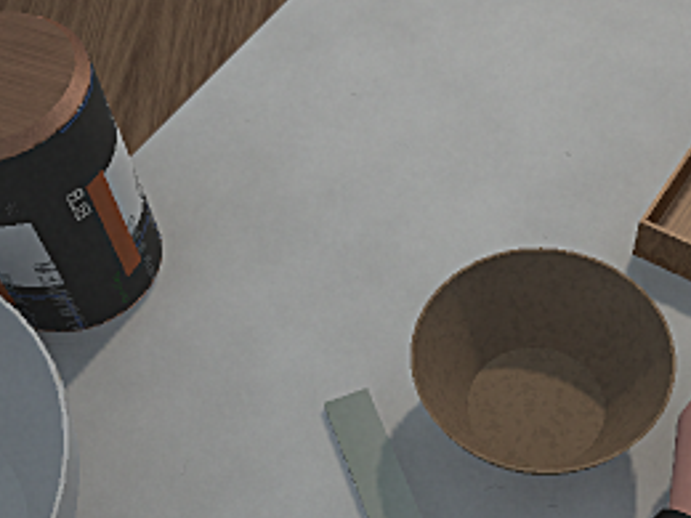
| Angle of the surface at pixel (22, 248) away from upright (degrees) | 0° |
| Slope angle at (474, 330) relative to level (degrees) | 61° |
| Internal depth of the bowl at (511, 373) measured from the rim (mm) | 39 mm |
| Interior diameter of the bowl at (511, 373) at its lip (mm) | 92 mm |
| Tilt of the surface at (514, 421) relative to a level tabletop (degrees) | 0° |
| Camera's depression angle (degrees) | 52° |
